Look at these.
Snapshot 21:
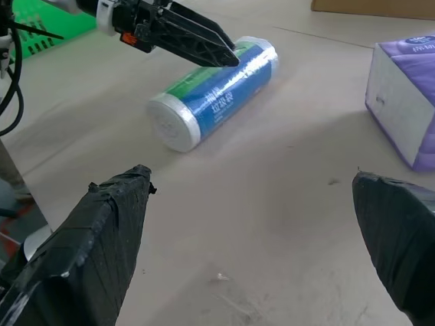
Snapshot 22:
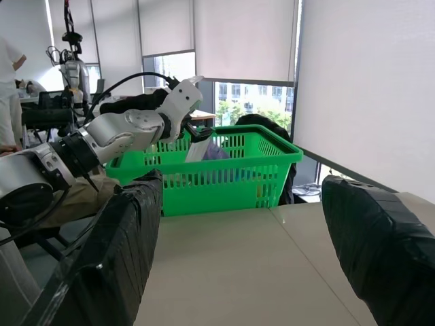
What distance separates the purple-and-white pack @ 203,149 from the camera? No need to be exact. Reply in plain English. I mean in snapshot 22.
Looking through the camera, the purple-and-white pack @ 203,149 is about 53 centimetres away.

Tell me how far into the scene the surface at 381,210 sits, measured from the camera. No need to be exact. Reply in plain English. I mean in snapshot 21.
The range from the camera to the surface at 381,210 is 8 centimetres.

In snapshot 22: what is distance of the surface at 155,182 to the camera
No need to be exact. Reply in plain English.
The camera sees the surface at 155,182 at a depth of 9 centimetres.

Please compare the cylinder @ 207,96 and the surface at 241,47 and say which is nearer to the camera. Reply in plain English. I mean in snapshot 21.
Of the cylinder @ 207,96 and the surface at 241,47, nearest the camera position is the cylinder @ 207,96.

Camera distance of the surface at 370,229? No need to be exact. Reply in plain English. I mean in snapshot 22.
The distance from the camera to the surface at 370,229 is 7 centimetres.

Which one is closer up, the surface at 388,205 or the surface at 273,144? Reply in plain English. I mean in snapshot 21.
Out of the surface at 388,205 and the surface at 273,144, closest to the camera is the surface at 388,205.

